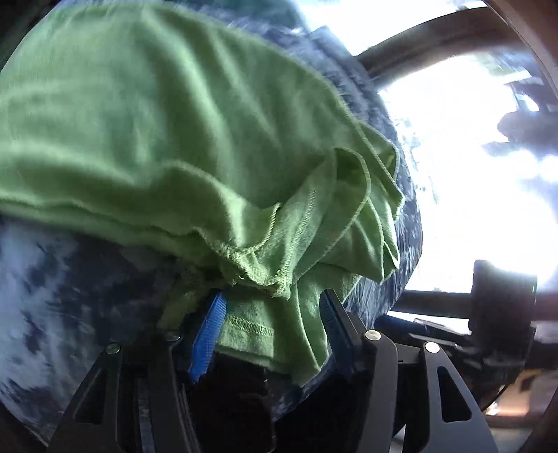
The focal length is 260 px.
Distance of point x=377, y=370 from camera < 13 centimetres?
Yes

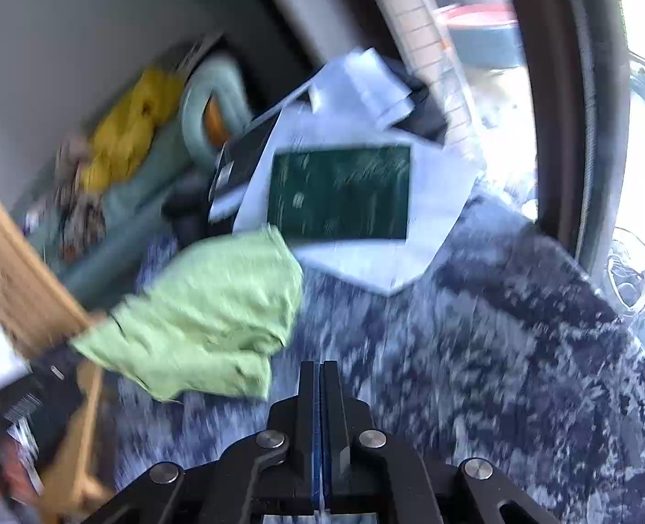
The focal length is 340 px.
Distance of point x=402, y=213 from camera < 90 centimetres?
Yes

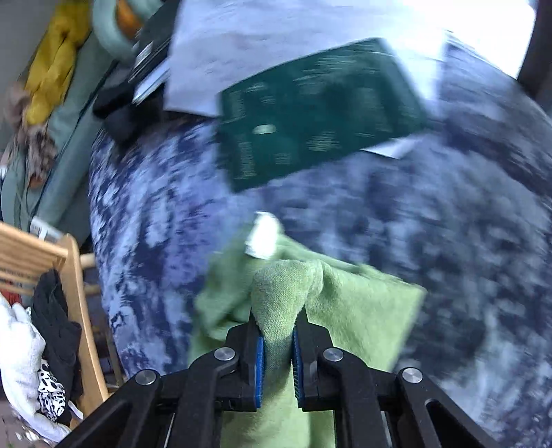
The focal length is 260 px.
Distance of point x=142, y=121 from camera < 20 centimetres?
No

